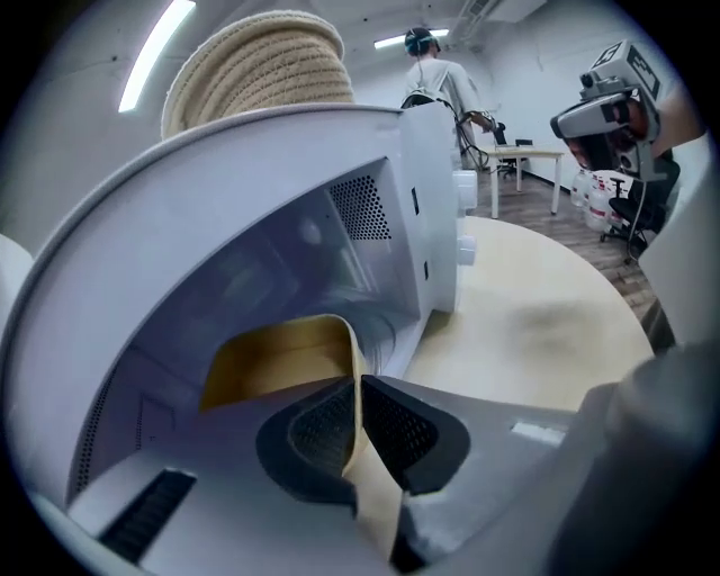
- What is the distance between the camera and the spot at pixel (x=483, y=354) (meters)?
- 0.186m.
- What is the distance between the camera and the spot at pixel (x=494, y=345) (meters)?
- 0.188m.
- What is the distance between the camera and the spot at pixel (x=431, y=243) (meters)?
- 0.174m.
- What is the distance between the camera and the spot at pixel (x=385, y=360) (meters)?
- 0.184m.
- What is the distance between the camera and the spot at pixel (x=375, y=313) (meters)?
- 0.233m.
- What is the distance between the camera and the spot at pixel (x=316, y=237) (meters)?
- 0.210m.
